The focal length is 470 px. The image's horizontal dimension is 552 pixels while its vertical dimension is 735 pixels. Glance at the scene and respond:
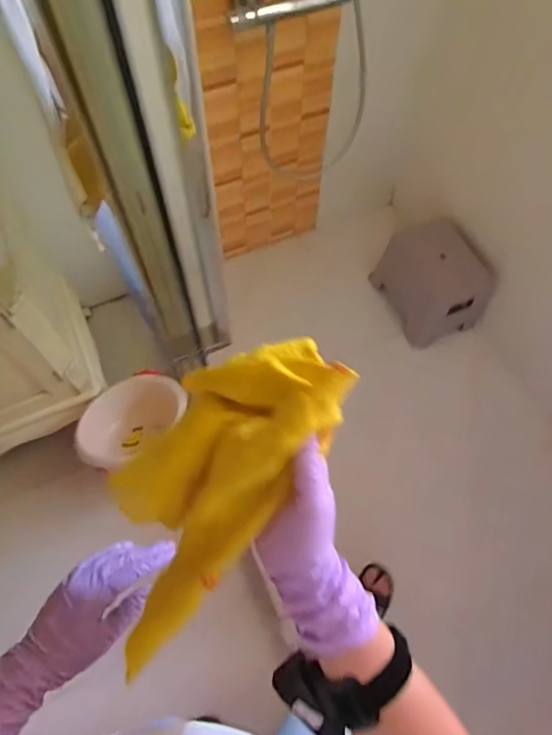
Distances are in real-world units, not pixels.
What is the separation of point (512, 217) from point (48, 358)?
136.5 centimetres

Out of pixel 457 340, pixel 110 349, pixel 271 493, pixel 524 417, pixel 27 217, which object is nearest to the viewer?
pixel 271 493

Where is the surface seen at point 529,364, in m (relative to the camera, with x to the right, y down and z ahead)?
(0.760, -0.008, 1.419)

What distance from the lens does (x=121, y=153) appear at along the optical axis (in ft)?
1.31

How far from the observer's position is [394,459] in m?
1.62

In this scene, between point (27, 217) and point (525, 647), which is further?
point (525, 647)

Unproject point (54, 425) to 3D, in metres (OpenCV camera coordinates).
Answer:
(-0.645, 0.169, 1.384)

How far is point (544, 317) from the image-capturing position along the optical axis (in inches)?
54.67

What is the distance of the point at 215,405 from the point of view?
0.34 meters

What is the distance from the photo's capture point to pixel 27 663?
40.7 cm

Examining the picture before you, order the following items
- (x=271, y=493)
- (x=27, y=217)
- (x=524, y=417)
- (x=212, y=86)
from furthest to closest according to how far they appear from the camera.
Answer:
(x=524, y=417)
(x=212, y=86)
(x=27, y=217)
(x=271, y=493)

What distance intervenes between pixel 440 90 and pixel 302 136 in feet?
1.42

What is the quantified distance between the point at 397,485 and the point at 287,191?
1.08 metres

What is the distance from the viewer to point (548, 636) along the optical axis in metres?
1.24

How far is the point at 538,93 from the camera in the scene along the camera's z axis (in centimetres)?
124.7

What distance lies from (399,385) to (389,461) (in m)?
0.26

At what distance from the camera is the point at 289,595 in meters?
0.35

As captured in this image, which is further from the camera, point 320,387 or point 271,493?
point 271,493

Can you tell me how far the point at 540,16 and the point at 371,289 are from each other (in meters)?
0.86

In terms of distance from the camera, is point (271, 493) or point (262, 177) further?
point (262, 177)

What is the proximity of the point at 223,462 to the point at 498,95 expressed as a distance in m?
1.46

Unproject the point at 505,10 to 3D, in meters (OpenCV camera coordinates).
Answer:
(0.584, -0.911, 1.208)

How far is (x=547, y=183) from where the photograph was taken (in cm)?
131.8
